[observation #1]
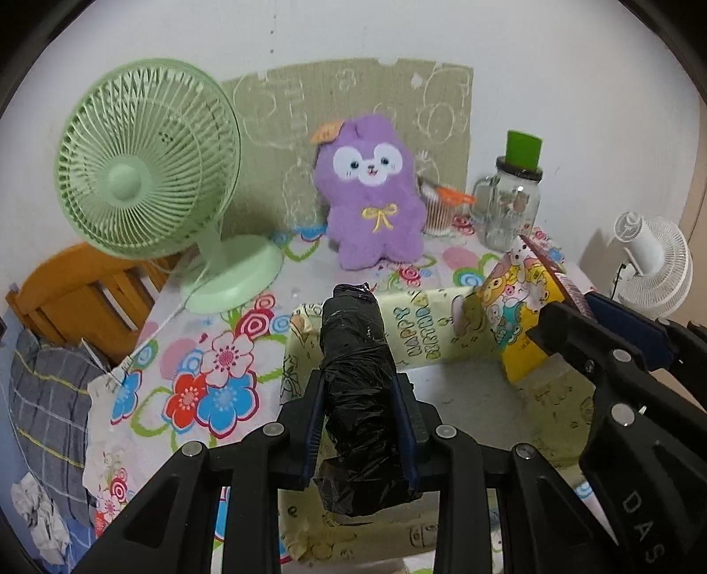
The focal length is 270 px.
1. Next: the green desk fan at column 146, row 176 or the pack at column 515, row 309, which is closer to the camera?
The pack
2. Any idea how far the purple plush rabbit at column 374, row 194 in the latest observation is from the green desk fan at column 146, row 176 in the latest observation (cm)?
About 25.9 cm
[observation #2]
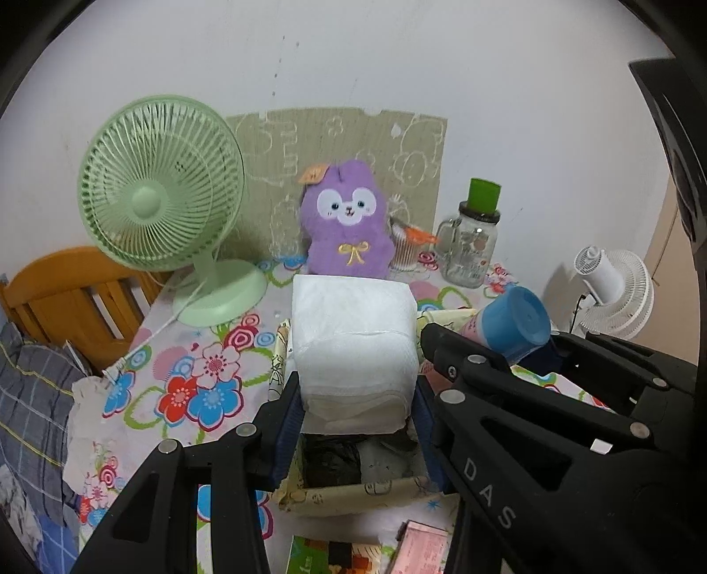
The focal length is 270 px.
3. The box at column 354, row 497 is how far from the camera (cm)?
About 12.7 cm
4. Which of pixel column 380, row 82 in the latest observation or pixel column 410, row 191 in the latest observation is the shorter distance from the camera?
Pixel column 380, row 82 in the latest observation
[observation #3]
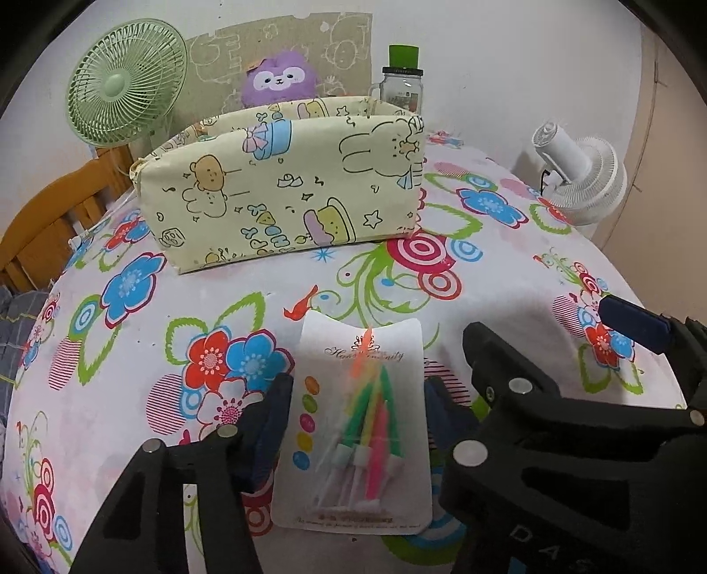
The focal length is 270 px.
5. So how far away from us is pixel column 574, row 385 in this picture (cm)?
About 12.4 cm
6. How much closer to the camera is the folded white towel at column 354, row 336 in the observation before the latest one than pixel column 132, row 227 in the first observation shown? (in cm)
6.8 cm
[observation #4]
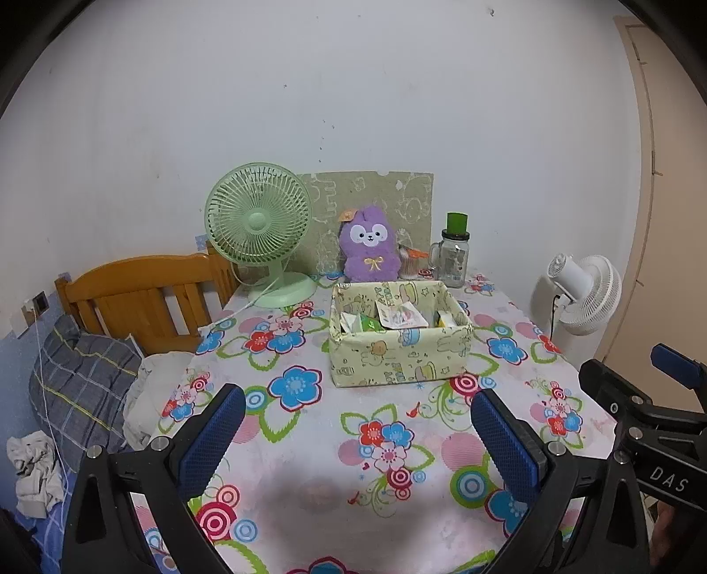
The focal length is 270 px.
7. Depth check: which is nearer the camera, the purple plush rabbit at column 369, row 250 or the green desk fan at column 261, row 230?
The green desk fan
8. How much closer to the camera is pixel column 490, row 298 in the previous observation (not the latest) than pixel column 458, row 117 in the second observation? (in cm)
21.9 cm
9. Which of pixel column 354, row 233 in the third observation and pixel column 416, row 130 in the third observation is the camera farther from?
Pixel column 354, row 233 in the third observation
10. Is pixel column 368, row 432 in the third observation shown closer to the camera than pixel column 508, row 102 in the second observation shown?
Yes
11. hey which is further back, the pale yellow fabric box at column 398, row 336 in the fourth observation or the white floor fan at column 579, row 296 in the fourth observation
The white floor fan
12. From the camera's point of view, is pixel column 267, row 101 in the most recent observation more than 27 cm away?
Yes
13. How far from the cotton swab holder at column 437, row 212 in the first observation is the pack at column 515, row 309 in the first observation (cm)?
About 30.7 cm
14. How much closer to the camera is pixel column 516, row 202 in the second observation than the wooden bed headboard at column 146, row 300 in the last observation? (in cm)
21.6 cm
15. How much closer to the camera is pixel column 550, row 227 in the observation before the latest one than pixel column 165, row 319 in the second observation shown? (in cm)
13.5 cm
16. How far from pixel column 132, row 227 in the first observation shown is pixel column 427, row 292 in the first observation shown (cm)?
About 27.4 cm
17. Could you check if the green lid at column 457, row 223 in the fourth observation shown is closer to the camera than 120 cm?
Yes
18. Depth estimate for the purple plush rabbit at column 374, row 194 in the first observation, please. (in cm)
About 31.9 cm
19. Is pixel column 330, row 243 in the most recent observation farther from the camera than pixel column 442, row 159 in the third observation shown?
Yes
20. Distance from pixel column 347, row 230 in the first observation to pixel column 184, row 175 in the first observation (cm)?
About 21.1 cm
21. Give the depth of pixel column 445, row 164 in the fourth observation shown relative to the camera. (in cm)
About 64.9 cm
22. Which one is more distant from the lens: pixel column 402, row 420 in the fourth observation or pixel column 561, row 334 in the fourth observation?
Pixel column 561, row 334 in the fourth observation
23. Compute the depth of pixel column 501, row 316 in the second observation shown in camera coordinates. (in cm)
About 9.3 cm
